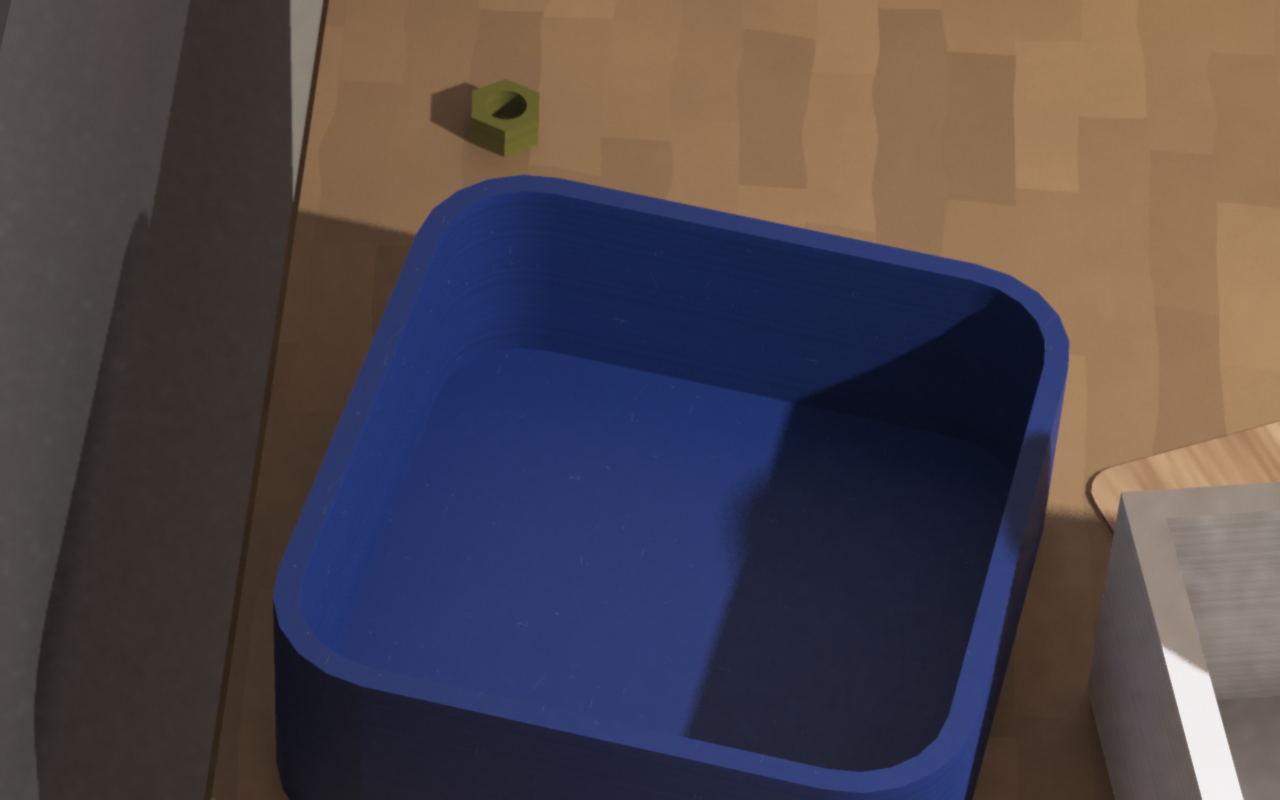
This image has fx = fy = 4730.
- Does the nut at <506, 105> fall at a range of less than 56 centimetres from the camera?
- No
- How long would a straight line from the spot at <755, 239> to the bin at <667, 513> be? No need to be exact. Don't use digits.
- Eight centimetres
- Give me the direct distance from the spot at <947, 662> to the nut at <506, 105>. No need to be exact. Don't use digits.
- Twenty-four centimetres
